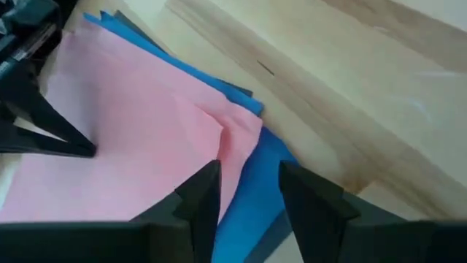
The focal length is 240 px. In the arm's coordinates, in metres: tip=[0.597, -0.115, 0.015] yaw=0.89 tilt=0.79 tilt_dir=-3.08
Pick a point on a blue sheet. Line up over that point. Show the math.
Blue sheet: at (257, 205)
Spot straight below the gripper: (267, 173)
Error right in the picture ~ -0.007 m
Error up in the picture ~ -0.016 m
Picture right, in the arm's axes = (cos(yaw), sin(yaw)) = (cos(0.89), sin(0.89)) = (0.629, 0.777)
Picture up, in the arm's axes = (-sin(yaw), cos(yaw)) = (-0.777, 0.629)
Move = error right * picture right + error up * picture up = -0.007 * (0.629, 0.777) + (-0.016) * (-0.777, 0.629) = (0.008, -0.016) m
Goal = tip + move = (0.597, -0.115) + (0.008, -0.016) = (0.605, -0.131) m
Distance to move = sqrt(0.008**2 + (-0.016)**2) = 0.018 m
Lined up to begin with (within 0.02 m)? 0.018 < 0.02, so yes
